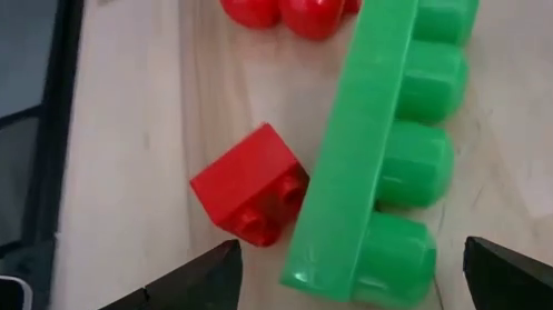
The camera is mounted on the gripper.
### whats the distance to the long green brick at pixel 379,157 from the gripper fingers
3 cm.

### teleop check: sideways distance from claw to the small red brick at pixel 248,183?
3 cm to the left.

### how far forward must the claw go to be level with the small red brick at pixel 248,183
1 cm.

